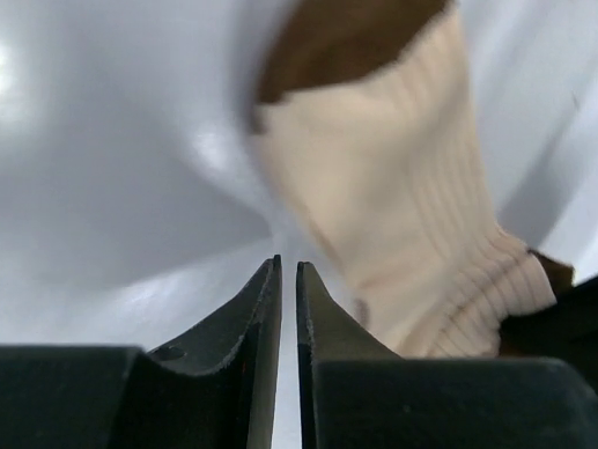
- The spot at pixel (182, 32) or the spot at pixel (205, 196): which one is farther away from the camera?
1. the spot at pixel (182, 32)
2. the spot at pixel (205, 196)
- 2
- Quick sanity check: the spot at pixel (382, 196) more than 12 cm out from the camera?
1. No
2. Yes
- 2
- Let me check the distance from the spot at pixel (182, 32) to the spot at pixel (205, 196).
1. 5 cm
2. 10 cm
- 1
